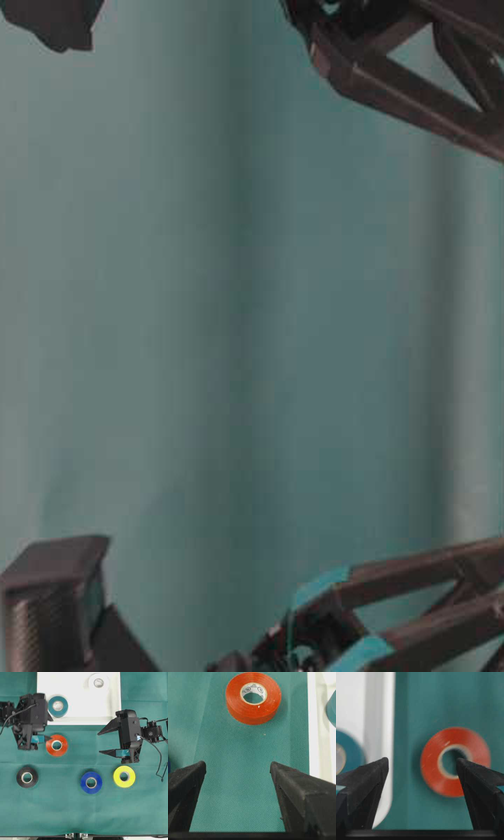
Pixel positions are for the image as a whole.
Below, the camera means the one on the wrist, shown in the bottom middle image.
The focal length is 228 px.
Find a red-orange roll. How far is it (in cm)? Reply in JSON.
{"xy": [236, 703], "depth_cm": 29.6}
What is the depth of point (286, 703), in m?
0.321
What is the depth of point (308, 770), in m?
0.284
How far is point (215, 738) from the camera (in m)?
0.295
